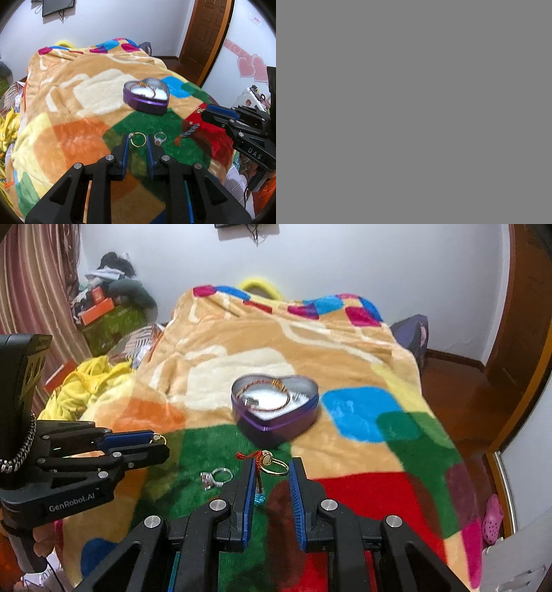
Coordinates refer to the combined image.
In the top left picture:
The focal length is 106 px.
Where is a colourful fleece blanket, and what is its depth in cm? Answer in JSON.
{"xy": [77, 107], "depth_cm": 20.1}
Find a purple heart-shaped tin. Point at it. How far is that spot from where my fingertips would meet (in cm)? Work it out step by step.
Where the fingertips would meet: at (138, 139), depth ≈ 13.1 cm
Purple heart-shaped tin: at (146, 100), depth ≈ 19.3 cm
Forward = object depth − fingertip depth = 19.3 − 13.1 = 6.2 cm
Right of the fingertips ≈ 1.5 cm
Down from the fingertips ≈ -5.5 cm
Distance = √(forward² + right² + down²) = √(6.2² + 1.5² + (-5.5)²) = 8.4 cm
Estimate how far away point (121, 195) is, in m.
0.095
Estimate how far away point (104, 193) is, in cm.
4.3
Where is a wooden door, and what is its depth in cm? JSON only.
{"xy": [205, 33], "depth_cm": 112.5}
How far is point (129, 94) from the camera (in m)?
0.202
